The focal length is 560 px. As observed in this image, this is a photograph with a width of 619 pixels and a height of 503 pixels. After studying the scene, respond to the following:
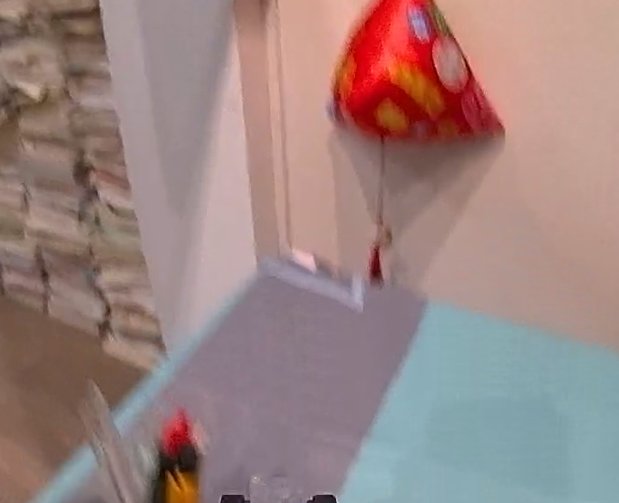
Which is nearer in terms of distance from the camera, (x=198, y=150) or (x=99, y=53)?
(x=198, y=150)

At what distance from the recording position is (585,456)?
354mm

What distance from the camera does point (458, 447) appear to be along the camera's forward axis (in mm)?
368

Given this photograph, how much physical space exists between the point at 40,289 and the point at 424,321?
46.12 inches

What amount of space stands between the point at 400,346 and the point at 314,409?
0.10m

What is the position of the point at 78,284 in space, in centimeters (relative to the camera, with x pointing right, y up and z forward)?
(-54.2, -6.2, 123.7)

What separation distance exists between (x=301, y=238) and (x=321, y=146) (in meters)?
0.16

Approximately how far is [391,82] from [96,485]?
0.42m

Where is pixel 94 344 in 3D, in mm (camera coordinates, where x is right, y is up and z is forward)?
(-514, -211, 1252)

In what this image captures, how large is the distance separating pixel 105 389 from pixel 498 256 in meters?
0.86

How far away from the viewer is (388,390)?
0.42m

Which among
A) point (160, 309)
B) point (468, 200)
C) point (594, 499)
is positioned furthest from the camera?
point (160, 309)

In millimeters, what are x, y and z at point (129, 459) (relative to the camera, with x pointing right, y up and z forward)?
(-87, -97, 244)

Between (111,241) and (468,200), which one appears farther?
(111,241)

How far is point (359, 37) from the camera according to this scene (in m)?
0.55

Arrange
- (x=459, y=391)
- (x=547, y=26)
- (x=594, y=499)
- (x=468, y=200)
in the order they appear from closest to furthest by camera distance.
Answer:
(x=594, y=499) → (x=459, y=391) → (x=547, y=26) → (x=468, y=200)

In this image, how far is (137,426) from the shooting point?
385 mm

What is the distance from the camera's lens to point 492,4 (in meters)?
0.55

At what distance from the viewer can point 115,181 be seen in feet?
3.35

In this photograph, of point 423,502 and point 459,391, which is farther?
point 459,391

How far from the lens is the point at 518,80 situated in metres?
0.58

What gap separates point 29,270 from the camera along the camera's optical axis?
4.360 feet

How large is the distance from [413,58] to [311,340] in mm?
289
